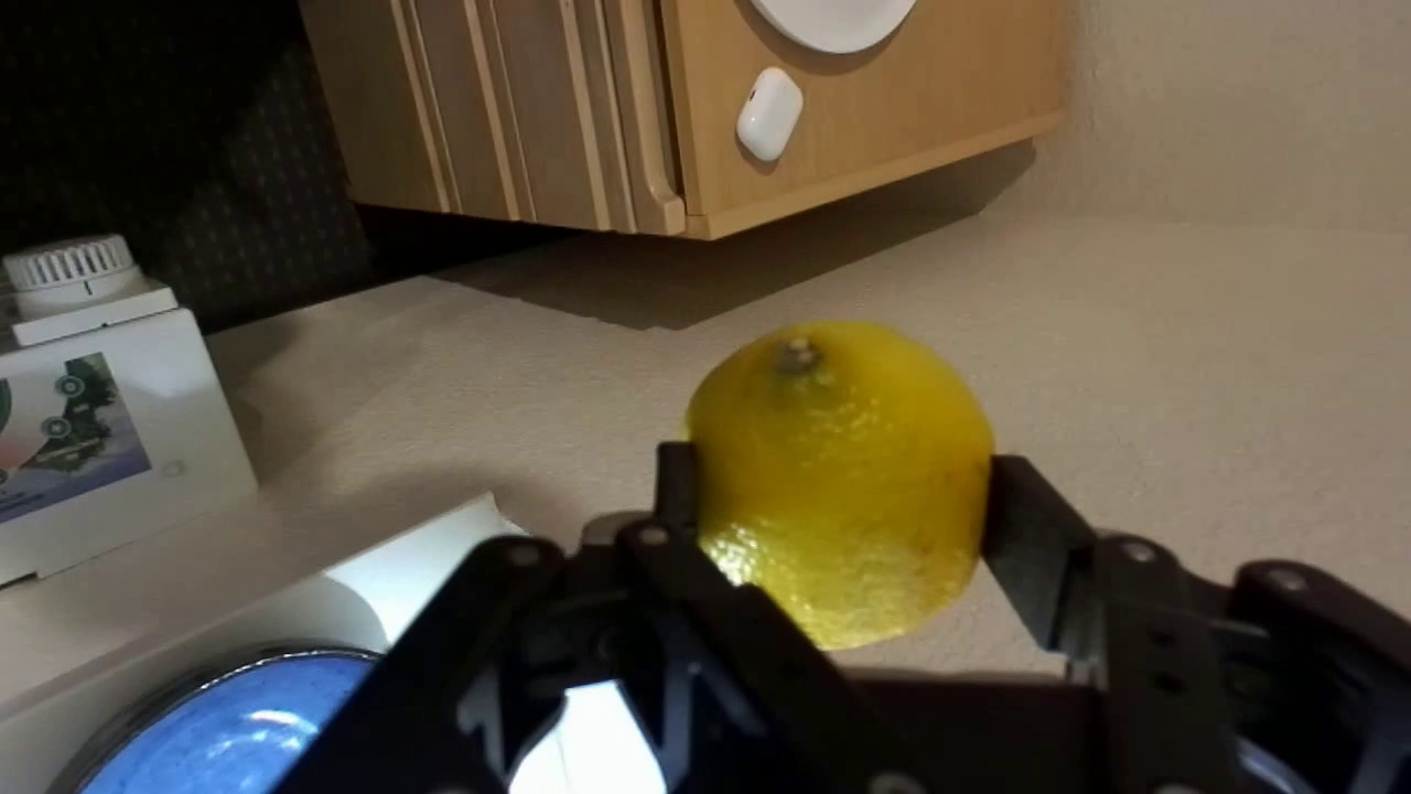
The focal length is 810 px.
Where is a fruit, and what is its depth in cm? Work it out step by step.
Location: (843, 473)
Edge pixels: (825, 321), (867, 644)
Size in the image = sqrt((867 - 825)^2 + (644 - 321)^2) = 326 px
True size ≈ 6.3 cm
Distance from the camera = focal length * true size / size in the image = 810 * 6.3 / 326 = 15.7 cm
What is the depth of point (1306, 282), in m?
0.70
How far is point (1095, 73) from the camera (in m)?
0.90
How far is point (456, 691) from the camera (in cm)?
8.8
